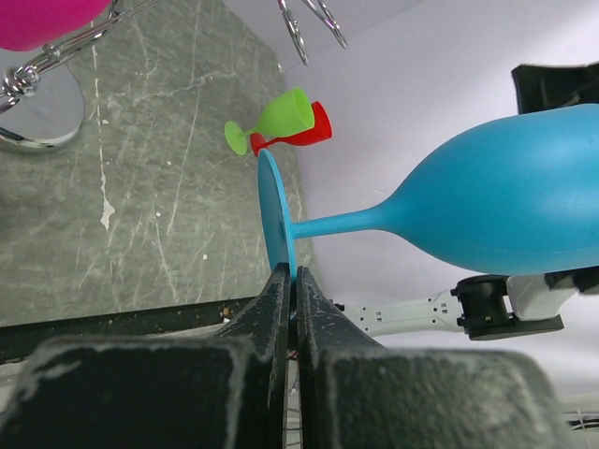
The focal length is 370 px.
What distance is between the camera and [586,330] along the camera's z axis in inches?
29.29

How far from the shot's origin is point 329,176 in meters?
1.021

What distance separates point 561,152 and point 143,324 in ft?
1.547

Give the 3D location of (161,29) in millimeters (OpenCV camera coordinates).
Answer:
(-244, -351, 644)

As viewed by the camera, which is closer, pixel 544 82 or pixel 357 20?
pixel 544 82

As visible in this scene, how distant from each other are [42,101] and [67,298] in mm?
218

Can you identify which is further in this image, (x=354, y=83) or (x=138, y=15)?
(x=354, y=83)

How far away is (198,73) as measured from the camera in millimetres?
710

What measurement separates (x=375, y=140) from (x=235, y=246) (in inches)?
20.10

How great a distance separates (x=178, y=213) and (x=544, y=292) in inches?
19.90

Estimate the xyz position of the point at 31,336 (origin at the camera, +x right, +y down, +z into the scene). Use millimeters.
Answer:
(-261, 107, 353)

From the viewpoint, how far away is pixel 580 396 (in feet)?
2.451

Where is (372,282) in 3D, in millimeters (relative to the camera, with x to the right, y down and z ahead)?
(188, 141, 937)

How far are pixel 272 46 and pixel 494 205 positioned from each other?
1.051m

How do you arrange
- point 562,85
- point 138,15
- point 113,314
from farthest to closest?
point 138,15, point 113,314, point 562,85

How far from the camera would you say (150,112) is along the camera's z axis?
1.862 ft

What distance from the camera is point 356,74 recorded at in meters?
1.019

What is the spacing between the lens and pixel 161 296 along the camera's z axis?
497mm

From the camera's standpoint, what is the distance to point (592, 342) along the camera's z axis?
2.424 feet

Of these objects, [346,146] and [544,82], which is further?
[346,146]

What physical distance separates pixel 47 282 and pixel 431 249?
38.3cm

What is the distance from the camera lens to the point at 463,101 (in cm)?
87.6

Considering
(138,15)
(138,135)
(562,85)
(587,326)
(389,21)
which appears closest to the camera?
(562,85)
